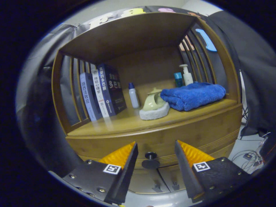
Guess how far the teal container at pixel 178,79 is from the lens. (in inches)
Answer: Somewhere near 16.0 inches.
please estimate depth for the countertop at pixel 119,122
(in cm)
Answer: It's roughly 27.2 centimetres from the lens.
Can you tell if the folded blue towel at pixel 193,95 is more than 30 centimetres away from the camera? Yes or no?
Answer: No.
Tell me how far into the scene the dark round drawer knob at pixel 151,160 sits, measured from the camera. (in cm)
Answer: It's 15.5 centimetres away.
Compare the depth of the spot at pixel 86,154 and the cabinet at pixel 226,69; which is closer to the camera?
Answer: That would be the cabinet at pixel 226,69.
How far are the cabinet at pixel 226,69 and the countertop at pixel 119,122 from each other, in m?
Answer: That's roughly 0.360 metres.
